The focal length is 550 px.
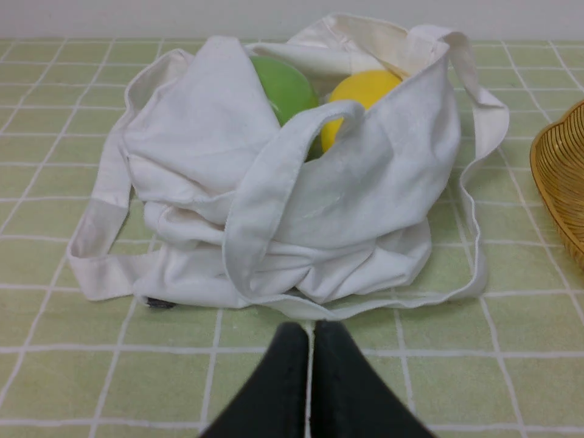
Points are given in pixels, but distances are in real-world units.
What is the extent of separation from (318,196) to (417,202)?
0.058 metres

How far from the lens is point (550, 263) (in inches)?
12.56

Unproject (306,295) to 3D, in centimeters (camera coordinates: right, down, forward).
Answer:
(0.8, 4.2, 29.9)

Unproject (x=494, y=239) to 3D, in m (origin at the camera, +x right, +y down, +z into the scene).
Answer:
(0.124, 0.012, 0.334)

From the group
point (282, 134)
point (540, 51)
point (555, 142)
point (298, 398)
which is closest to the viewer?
point (298, 398)

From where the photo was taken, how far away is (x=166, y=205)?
0.289m

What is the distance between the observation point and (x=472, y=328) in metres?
0.286

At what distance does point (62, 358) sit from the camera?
278 mm

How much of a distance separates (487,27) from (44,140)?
1.389 ft

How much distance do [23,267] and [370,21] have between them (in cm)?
27.4

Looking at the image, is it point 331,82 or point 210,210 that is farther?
point 331,82

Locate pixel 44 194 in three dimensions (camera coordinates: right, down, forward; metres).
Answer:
(-0.169, -0.017, 0.379)

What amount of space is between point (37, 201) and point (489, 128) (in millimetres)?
306

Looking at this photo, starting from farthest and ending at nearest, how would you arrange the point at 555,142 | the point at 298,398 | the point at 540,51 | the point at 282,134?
the point at 540,51 > the point at 555,142 > the point at 282,134 > the point at 298,398

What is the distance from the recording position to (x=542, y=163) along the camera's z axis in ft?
1.140

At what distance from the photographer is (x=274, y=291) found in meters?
0.279

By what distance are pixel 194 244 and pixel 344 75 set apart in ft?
0.588

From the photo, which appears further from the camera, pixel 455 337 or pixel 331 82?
pixel 331 82

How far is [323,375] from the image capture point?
94mm

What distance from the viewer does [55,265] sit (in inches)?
12.90

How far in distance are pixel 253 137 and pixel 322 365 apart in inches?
8.12

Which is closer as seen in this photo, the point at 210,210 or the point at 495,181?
the point at 210,210

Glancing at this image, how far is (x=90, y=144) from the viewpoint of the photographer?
1.395 ft
